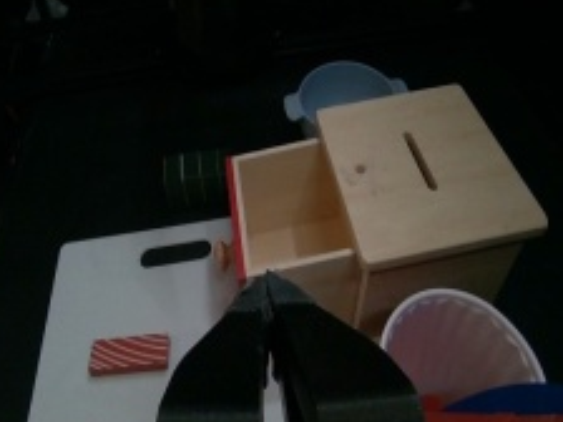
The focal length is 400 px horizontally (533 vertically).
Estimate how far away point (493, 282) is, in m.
0.339
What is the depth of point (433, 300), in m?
0.271
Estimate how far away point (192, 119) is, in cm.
58.4
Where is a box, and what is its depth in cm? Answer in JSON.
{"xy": [395, 199], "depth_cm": 31.8}
